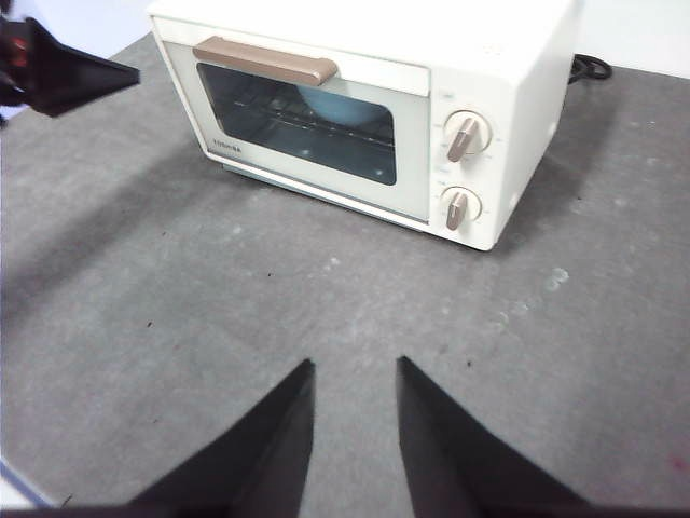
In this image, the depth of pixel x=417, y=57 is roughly 35.2 centimetres.
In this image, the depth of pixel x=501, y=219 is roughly 44.3 centimetres.
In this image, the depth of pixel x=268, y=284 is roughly 48.8 centimetres.
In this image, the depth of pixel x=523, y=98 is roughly 35.0 centimetres.
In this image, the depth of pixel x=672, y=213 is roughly 50.0 centimetres.
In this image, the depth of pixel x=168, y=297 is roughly 49.0 centimetres.
